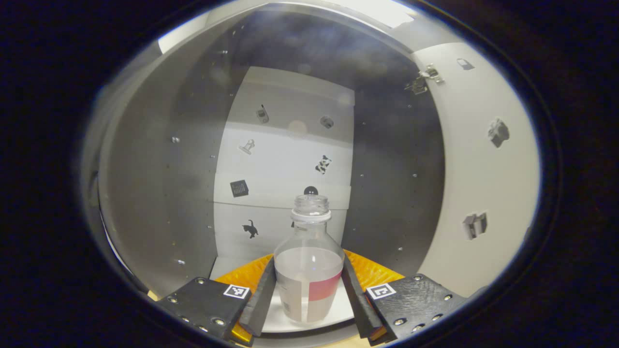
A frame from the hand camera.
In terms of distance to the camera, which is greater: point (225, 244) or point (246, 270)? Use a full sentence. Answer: Comparing how far point (225, 244) and point (246, 270) are from the camera, the farther is point (225, 244).
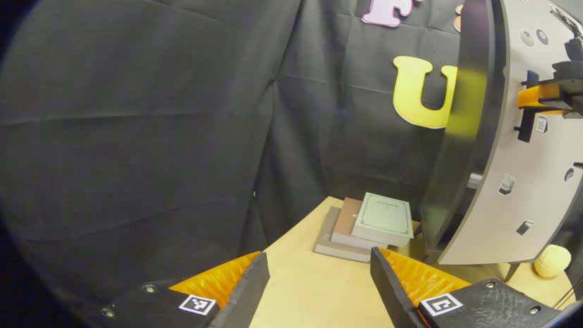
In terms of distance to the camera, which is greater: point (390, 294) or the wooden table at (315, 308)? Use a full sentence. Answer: Comparing how far point (390, 294) and the wooden table at (315, 308) are from the camera, the farther is the wooden table at (315, 308).
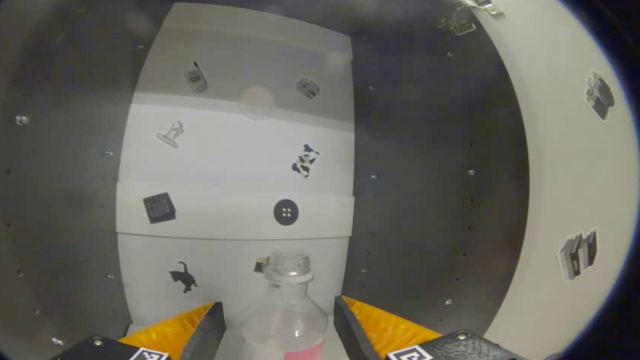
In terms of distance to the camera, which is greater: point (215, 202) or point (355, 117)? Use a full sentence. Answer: Comparing how far point (215, 202) and point (355, 117) are from the camera, the farther is point (355, 117).
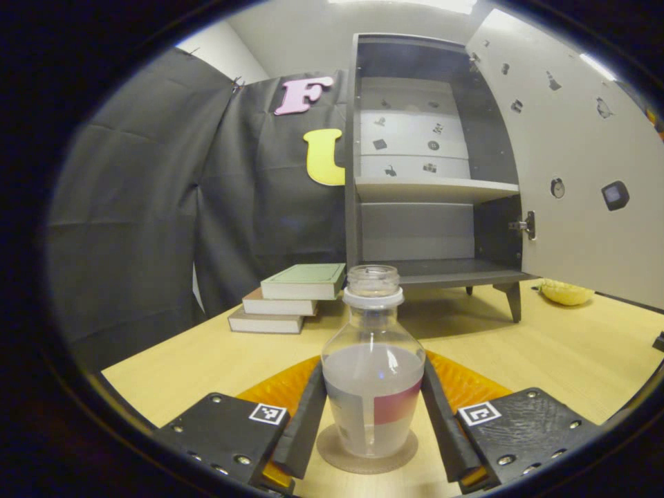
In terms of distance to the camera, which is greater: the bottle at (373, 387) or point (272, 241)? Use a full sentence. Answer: Comparing how far the bottle at (373, 387) and point (272, 241) are from the camera, the farther is point (272, 241).
